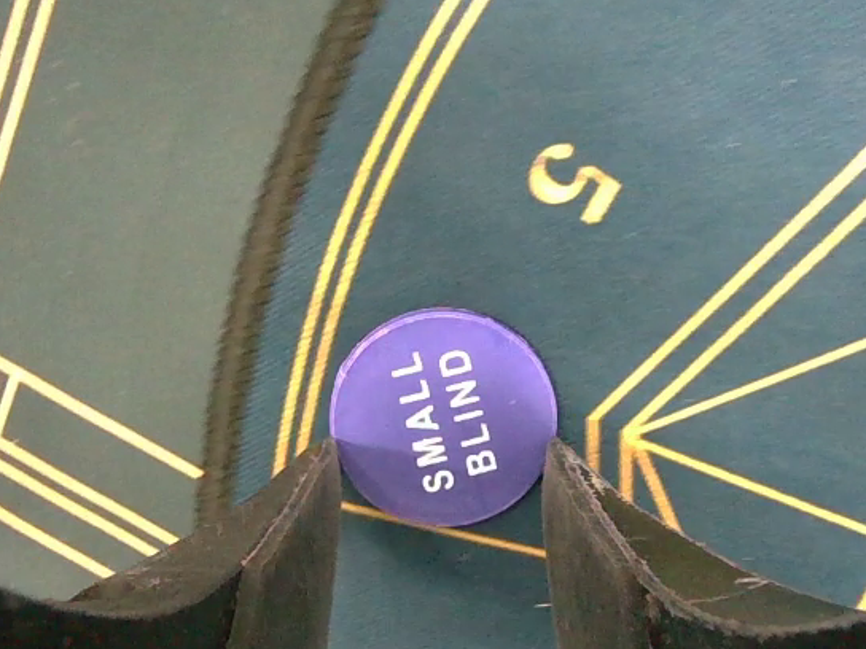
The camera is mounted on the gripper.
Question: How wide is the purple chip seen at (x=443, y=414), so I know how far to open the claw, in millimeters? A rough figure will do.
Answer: approximately 48 mm

